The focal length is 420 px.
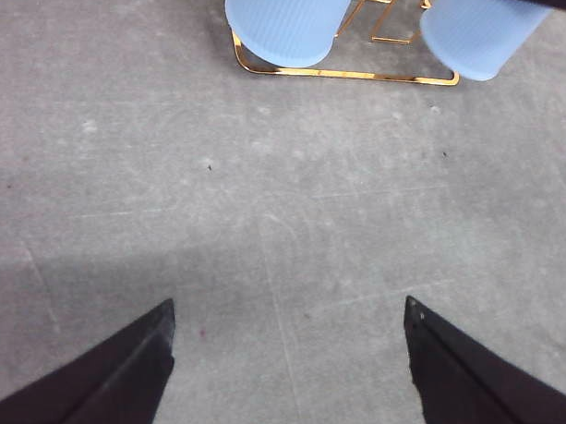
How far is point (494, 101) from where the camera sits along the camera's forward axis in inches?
17.20

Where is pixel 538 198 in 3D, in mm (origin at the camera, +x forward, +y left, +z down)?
(404, -248, -13)

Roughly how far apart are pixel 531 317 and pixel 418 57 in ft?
0.863

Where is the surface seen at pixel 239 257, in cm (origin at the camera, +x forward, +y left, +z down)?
(28.1, 2.9, 3.0)

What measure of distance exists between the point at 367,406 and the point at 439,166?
0.214m

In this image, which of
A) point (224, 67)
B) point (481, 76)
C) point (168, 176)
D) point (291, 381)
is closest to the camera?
point (291, 381)

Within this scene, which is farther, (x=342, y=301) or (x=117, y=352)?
(x=342, y=301)

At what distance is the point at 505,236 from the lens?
37.0 cm

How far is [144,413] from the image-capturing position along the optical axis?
0.331 feet

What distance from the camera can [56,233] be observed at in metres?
0.248

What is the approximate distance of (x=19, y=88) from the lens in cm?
27.3

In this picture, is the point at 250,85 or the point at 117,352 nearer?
the point at 117,352

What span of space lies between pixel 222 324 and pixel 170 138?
0.437 feet

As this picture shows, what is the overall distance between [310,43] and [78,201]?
0.184 meters

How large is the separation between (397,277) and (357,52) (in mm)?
215

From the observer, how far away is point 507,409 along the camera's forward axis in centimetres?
7.3

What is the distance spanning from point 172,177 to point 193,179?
14 millimetres

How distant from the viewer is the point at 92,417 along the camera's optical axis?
7.9cm

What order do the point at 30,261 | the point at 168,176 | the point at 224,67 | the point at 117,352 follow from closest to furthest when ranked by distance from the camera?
the point at 117,352 → the point at 30,261 → the point at 168,176 → the point at 224,67

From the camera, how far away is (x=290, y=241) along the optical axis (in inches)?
11.71

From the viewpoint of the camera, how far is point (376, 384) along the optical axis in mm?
279

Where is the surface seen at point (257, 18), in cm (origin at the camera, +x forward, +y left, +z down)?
(28.0, 1.7, -12.8)

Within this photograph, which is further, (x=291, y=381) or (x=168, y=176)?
(x=168, y=176)
